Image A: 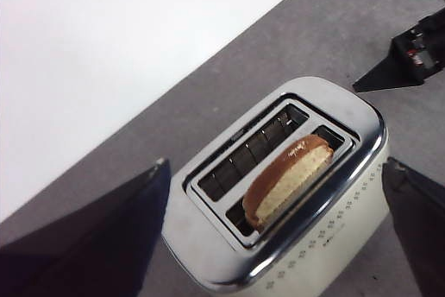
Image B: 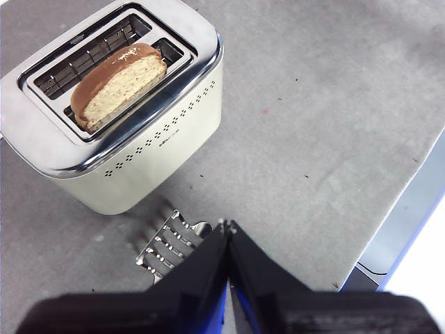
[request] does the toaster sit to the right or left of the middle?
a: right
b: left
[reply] b
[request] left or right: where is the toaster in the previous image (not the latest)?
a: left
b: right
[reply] b
